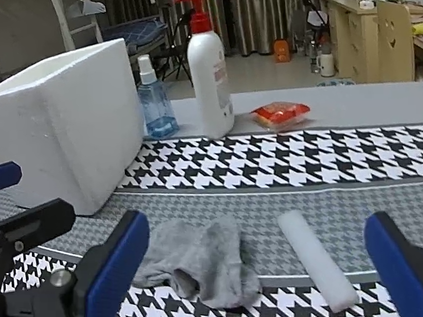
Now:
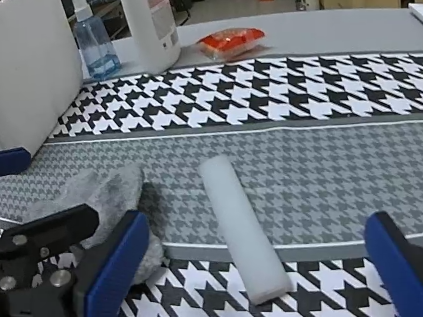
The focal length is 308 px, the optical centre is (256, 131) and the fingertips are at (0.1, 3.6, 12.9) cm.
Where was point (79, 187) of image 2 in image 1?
[172, 232]
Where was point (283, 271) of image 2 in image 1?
[353, 290]
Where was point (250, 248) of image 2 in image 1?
[327, 275]
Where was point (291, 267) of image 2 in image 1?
[356, 287]
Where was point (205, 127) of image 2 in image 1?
[272, 187]
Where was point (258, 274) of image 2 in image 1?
[336, 292]
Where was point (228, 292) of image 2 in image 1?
[312, 307]
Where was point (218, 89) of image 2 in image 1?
[276, 155]
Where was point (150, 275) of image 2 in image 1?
[248, 300]
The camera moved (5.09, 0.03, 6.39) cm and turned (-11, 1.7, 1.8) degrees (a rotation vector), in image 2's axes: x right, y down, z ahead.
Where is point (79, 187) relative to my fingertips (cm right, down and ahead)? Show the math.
In image 1: (172, 232)
Lens distortion: too large to triangulate
Depth ≈ 19.8 cm
Right of the camera ≈ -13.1 cm
Down from the camera ≈ 4.1 cm
Offset = (right, down, depth) − fingertips = (-13.1, 4.1, 19.8) − (0.1, 3.6, 12.9) = (-13.2, 0.5, 6.9) cm
Would the fingertips close on that exact spot? no
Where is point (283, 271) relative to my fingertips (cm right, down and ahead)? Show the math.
In image 1: (353, 290)
Lens distortion: too large to triangulate
Depth ≈ 14.0 cm
Right of the camera ≈ 1.4 cm
Down from the camera ≈ 6.9 cm
Offset = (right, down, depth) − fingertips = (1.4, 6.9, 14.0) − (0.1, 3.6, 12.9) = (1.3, 3.3, 1.1) cm
Would the fingertips close on that exact spot? no
